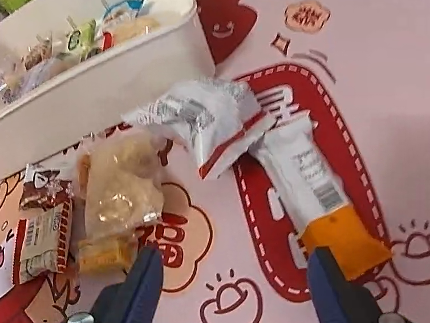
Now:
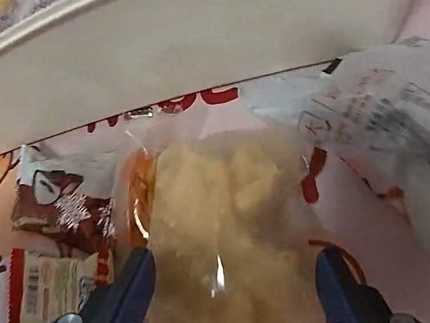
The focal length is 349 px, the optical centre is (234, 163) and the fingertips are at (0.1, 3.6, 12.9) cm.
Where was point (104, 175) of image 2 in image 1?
[69, 168]
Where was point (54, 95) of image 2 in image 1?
[45, 130]
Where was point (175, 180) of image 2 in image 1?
[98, 161]
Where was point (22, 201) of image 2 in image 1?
[26, 191]
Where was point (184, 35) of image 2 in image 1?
[100, 94]
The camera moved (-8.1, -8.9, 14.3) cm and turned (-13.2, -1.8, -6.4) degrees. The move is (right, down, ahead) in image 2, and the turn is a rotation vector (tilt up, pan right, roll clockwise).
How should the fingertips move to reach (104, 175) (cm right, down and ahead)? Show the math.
Match in image 1: (69, 168)
Lens distortion: large, but it has little effect on this depth
Corrected for the turn = (69, 168) rotated by (13.2, 1.8, 6.4) degrees = (83, 69)
Shift in y = 69 - 175 = -106 px
Pixels from centre = 69 - 163 = -94 px
Depth = (focal length × move down - pixels from centre × move ahead) / shift = (349 × (-8.9) - (-94) × 14.3) / (-106) = (-3106.1 - (-1344.2)) / (-106) = -1761.9 / (-106) = 16.6 cm
Right of the camera ≈ -6.6 cm
Down from the camera ≈ 0.6 cm
From the fingertips = (right, down, depth) - fingertips = (-6.6, 0.6, 16.6) - (0.1, 3.6, 12.9) = (-6.7, -3.0, 3.7) cm
Between the fingers? no
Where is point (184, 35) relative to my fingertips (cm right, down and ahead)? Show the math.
Match in image 1: (100, 94)
Lens distortion: too large to triangulate
Depth by eye ≈ 13.0 cm
Right of the camera ≈ -2.0 cm
Down from the camera ≈ -5.0 cm
From the fingertips = (right, down, depth) - fingertips = (-2.0, -5.0, 13.0) - (0.1, 3.6, 12.9) = (-2.1, -8.6, 0.1) cm
Between the fingers? no
